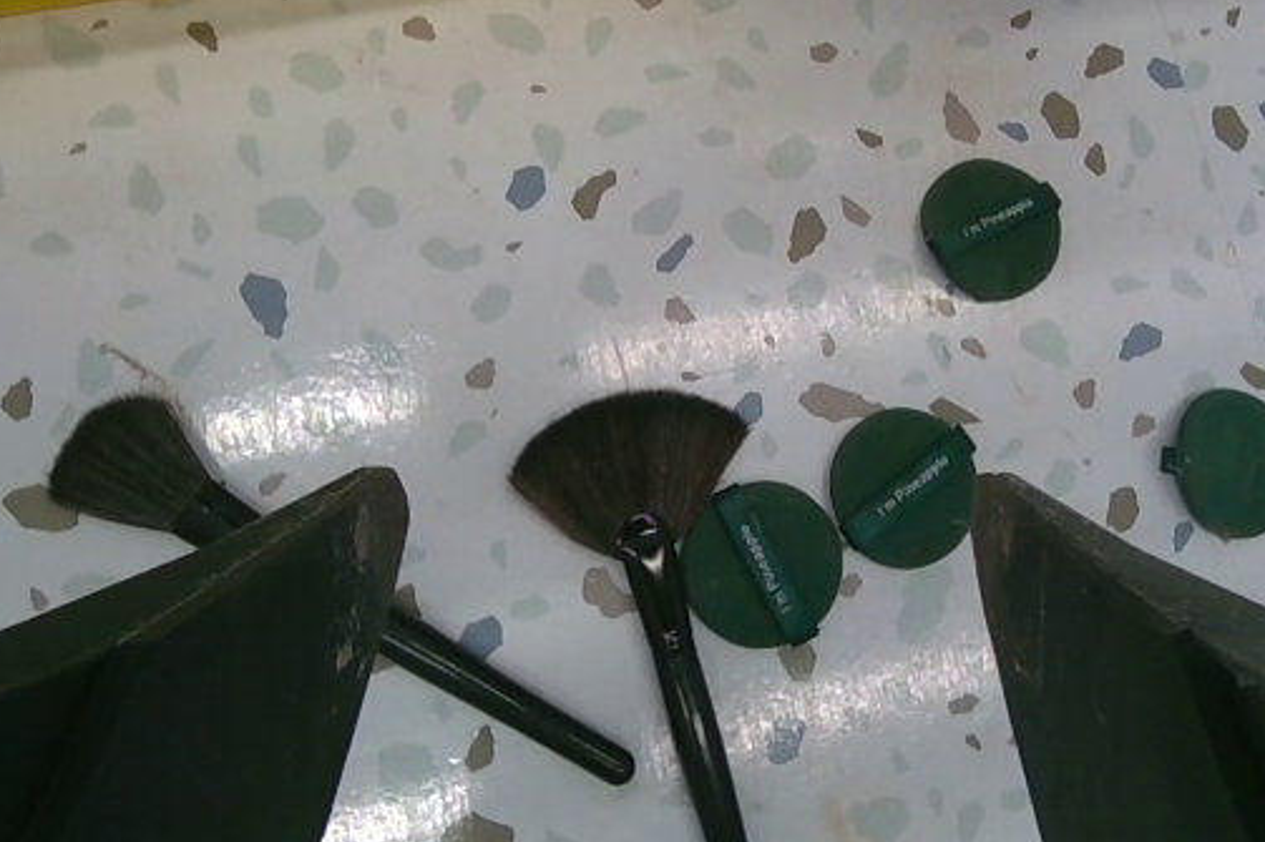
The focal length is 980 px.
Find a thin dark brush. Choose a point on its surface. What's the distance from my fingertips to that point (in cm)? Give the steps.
Where the fingertips would meet: at (685, 492), depth ≈ 14.8 cm
Thin dark brush: at (129, 466), depth ≈ 27.7 cm
Ahead = object depth - fingertip depth = 27.7 - 14.8 = 12.9 cm
Right of the fingertips ≈ -16.6 cm
Down from the fingertips ≈ 1.5 cm
Distance = sqrt(ahead^2 + right^2 + down^2) = sqrt(12.9^2 + (-16.6)^2 + 1.5^2) = 21.1 cm
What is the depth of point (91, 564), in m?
0.283
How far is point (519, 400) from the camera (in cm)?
31.3
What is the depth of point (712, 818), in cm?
29.1
